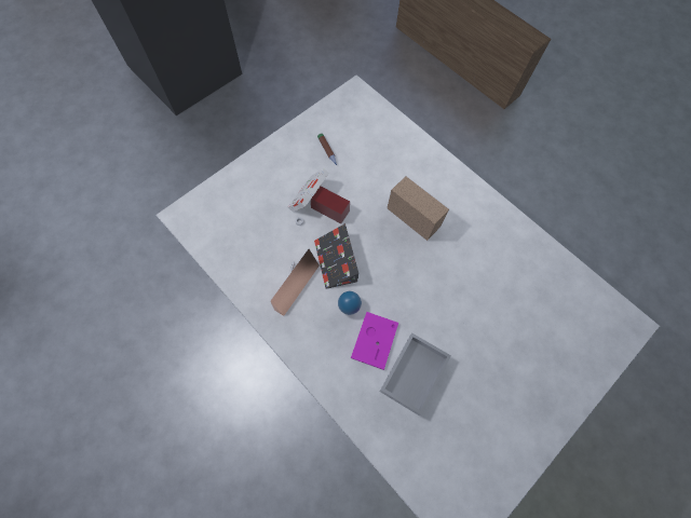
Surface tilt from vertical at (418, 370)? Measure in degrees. 90
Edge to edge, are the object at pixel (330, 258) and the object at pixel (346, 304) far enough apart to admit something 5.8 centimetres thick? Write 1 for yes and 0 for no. 0
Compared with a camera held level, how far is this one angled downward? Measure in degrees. 67
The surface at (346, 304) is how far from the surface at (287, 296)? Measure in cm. 14.1
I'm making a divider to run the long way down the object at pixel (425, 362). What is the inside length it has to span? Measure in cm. 13.5
